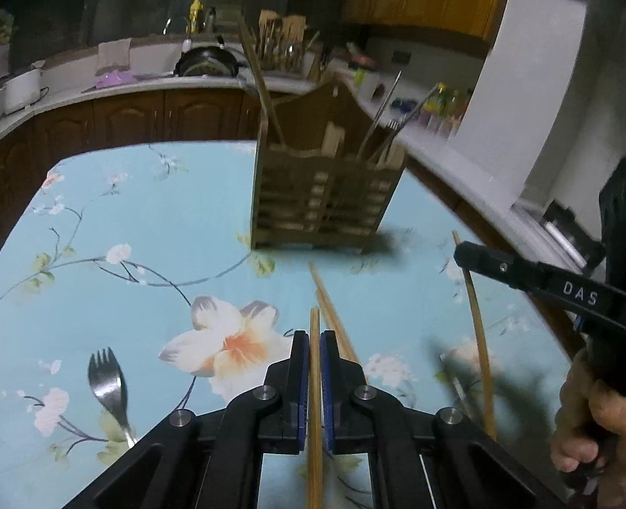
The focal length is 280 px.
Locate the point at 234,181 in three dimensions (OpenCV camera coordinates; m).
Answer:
(-0.122, -0.114, 0.420)

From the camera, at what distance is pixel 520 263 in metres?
0.16

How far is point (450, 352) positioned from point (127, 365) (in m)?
0.29

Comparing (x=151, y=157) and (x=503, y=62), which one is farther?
(x=503, y=62)

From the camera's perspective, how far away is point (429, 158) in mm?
669

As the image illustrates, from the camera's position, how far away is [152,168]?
41.0 centimetres

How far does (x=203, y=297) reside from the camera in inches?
9.75

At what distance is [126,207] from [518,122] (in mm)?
1041

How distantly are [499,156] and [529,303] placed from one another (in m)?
0.65

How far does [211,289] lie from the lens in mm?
258

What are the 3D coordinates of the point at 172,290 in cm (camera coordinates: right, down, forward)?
(-13.1, 3.3, 24.0)

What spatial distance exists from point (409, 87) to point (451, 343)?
1.60 meters

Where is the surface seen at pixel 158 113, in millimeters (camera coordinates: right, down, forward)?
(-682, -636, 1009)

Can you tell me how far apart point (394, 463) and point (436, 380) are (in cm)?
20.3

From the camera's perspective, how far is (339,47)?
1618mm

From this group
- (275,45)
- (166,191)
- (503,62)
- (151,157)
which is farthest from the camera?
(275,45)

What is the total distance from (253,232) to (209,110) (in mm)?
1083

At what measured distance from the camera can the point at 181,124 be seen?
1.09m

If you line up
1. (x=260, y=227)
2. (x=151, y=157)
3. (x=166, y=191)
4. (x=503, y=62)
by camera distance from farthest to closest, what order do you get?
(x=503, y=62), (x=151, y=157), (x=166, y=191), (x=260, y=227)

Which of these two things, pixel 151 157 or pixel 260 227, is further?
pixel 151 157

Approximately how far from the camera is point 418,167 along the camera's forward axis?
716 mm

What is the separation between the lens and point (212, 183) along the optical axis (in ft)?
1.33

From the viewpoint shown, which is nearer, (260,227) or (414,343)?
(414,343)
